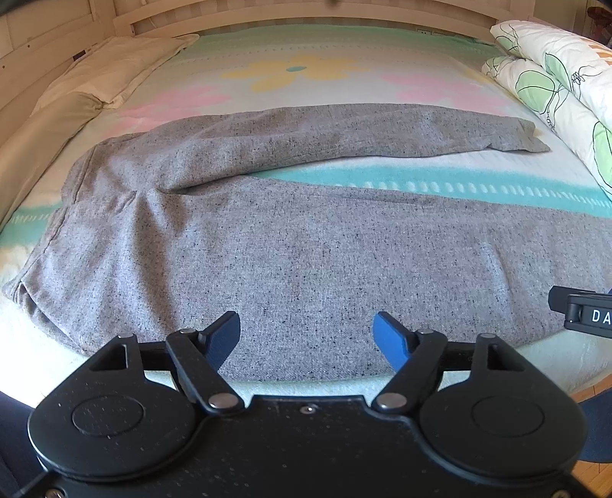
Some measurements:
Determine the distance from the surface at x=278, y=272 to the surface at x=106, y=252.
Roughly 19 cm.
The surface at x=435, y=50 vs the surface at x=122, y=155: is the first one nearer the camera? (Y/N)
N.
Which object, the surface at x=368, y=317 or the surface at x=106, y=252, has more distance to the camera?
The surface at x=106, y=252.
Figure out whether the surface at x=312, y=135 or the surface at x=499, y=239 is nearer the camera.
The surface at x=499, y=239.
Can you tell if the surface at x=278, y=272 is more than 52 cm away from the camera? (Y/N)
N.
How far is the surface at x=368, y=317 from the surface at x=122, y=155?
Roughly 43 cm.
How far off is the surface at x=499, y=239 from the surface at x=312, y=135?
Roughly 25 cm.
